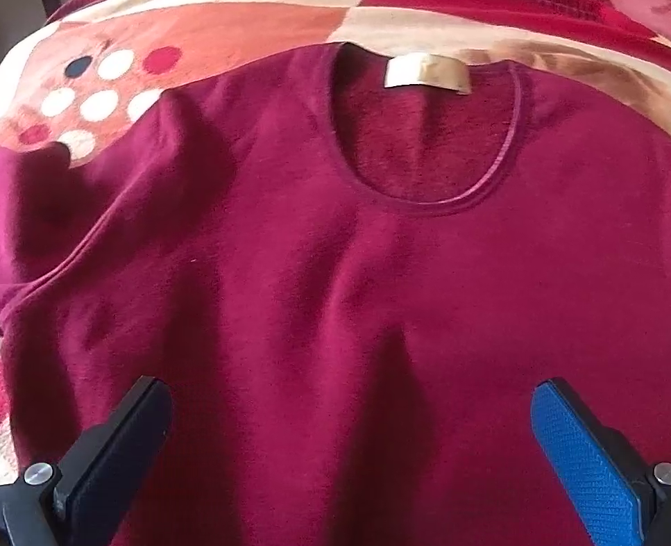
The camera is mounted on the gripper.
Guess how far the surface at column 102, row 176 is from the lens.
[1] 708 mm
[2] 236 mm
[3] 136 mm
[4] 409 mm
[2]
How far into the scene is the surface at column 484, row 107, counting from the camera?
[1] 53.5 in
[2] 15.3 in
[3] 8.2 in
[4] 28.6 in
[3]
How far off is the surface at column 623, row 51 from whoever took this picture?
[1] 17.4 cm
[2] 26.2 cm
[2]
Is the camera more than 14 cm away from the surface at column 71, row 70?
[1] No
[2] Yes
[2]
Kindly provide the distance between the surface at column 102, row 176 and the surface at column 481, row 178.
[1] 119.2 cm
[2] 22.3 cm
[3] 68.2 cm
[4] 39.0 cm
[2]
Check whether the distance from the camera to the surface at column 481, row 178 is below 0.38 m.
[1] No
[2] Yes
[2]
